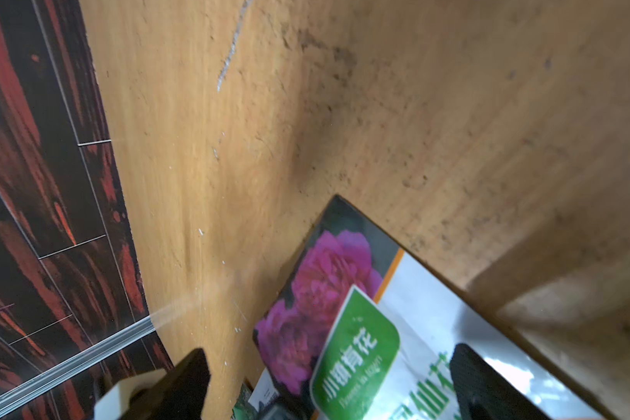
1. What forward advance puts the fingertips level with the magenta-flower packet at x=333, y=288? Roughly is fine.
~2 in
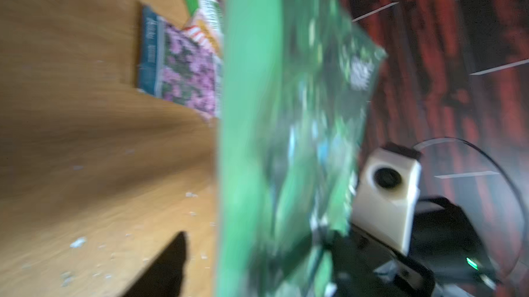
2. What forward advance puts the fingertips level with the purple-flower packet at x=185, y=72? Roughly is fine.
~9 in
